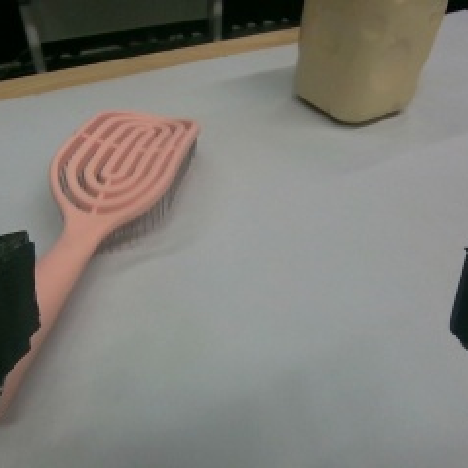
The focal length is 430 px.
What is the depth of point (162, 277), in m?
0.223
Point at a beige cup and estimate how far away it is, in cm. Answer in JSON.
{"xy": [367, 38], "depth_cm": 29.4}
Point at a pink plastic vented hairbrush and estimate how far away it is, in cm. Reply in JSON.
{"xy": [119, 162], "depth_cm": 24.8}
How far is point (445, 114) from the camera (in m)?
0.363
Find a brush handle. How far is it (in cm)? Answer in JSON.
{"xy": [59, 268], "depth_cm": 19.2}
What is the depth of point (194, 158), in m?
0.306
